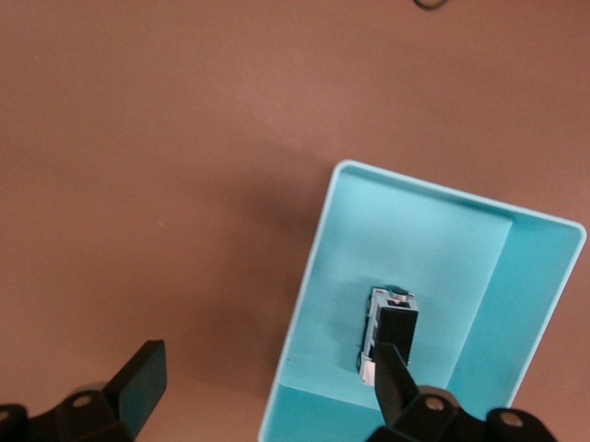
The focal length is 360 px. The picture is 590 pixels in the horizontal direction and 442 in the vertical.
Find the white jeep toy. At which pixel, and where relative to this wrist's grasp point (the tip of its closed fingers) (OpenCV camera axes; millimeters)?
(392, 322), offset (115, 50, 225)

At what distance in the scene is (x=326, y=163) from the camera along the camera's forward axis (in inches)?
16.54

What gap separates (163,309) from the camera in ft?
1.52

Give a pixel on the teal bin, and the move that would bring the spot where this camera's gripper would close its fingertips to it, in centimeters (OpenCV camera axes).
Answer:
(415, 231), offset (15.3, -4.9, 26.6)

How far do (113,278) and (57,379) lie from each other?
0.586ft

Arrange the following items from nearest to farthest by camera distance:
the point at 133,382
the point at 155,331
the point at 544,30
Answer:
the point at 133,382, the point at 544,30, the point at 155,331

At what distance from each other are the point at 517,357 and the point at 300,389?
26.4 cm

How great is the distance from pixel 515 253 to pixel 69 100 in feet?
1.80

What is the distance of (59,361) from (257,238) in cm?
33.0

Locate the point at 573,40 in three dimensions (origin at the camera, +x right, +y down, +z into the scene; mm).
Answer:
(301, -198, 385)

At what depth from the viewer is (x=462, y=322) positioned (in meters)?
0.45

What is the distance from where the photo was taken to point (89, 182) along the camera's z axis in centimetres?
43.5

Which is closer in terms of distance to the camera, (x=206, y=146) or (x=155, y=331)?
(x=206, y=146)

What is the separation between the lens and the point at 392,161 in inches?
16.43

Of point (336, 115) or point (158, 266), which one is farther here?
point (158, 266)

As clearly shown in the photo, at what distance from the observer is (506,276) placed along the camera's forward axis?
16.25 inches

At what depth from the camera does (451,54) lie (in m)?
0.39

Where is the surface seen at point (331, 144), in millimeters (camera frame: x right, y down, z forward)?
(40, -91, 416)

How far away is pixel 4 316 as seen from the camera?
0.47 metres
